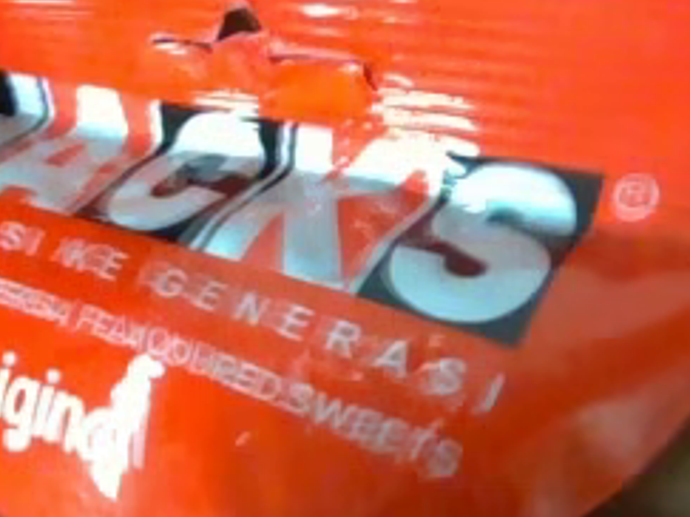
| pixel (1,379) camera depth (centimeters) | 9.5 |
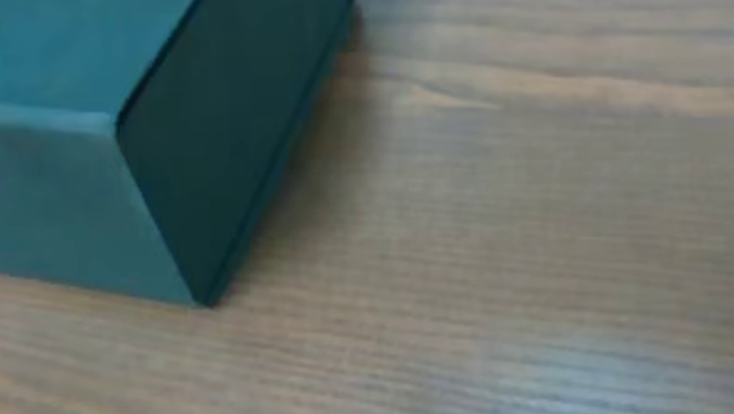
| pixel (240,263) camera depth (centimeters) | 27.9 |
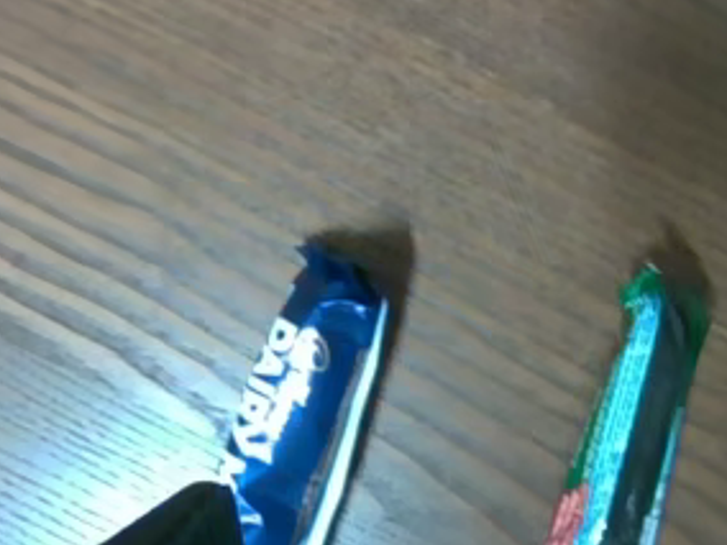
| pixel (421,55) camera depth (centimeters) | 26.8 |
